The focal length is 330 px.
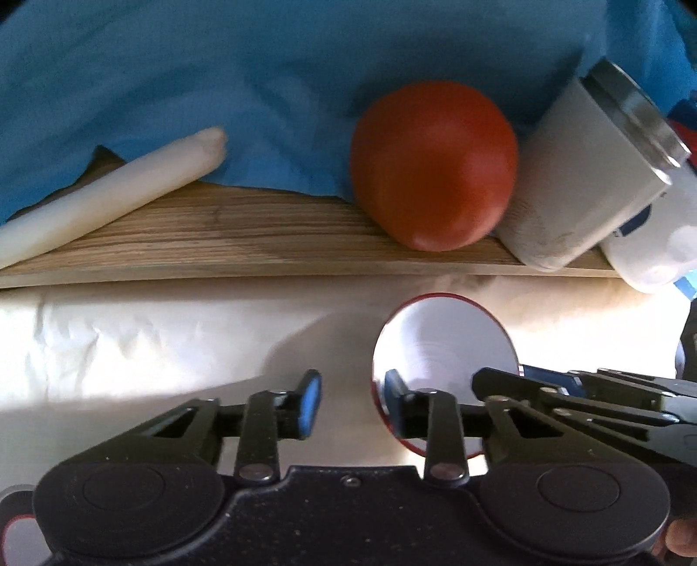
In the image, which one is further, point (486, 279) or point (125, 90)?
point (486, 279)

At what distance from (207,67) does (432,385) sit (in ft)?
0.631

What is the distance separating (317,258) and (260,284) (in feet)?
0.190

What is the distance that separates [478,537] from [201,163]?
0.146 meters

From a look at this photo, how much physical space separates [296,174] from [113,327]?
0.431 ft

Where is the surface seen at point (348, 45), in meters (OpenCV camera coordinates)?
(0.000, -0.097, 0.097)

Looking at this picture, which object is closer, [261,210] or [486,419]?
[486,419]

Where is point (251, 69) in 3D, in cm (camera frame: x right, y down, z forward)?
(-4.5, -10.6, 11.8)

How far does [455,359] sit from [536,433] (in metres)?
0.095

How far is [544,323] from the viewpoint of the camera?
0.215 meters

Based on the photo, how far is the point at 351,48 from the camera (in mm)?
99

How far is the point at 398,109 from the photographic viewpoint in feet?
0.338

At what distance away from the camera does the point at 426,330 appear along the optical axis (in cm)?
16.8

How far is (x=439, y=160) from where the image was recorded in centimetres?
10.2

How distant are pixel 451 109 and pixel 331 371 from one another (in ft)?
0.451

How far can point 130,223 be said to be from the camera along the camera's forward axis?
0.382 feet

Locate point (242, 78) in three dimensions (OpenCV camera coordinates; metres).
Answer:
(-0.050, -0.104, 0.122)

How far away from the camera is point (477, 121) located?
98 mm

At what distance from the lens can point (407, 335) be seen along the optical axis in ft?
0.539

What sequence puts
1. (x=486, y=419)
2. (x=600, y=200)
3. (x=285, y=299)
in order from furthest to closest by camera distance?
(x=285, y=299), (x=600, y=200), (x=486, y=419)

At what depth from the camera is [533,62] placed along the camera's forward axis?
3.55 inches

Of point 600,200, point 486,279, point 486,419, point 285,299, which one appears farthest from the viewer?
point 486,279

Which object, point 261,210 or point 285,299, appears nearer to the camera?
point 261,210
